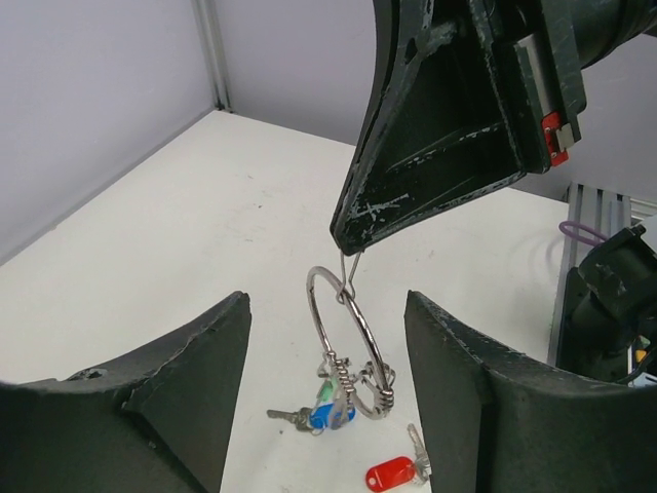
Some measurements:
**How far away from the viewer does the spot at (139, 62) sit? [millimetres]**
690 mm

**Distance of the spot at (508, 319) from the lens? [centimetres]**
49.5 cm

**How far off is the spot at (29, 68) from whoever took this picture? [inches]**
21.3 in

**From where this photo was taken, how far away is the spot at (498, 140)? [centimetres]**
16.1 cm

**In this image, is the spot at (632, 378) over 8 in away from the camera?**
Yes

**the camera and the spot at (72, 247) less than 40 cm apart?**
No

